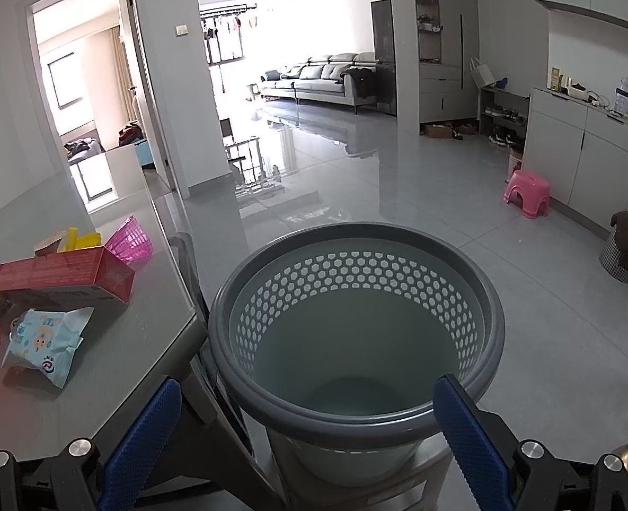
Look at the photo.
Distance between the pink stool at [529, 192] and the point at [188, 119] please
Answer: 2.39 metres
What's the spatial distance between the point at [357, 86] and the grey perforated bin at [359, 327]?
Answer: 4.42 metres
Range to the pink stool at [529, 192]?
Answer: 1.75 metres
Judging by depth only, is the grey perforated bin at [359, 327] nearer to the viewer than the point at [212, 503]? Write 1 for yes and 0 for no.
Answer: 1
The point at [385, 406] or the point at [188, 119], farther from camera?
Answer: the point at [188, 119]
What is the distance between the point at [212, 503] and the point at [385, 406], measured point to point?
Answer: 0.66 metres
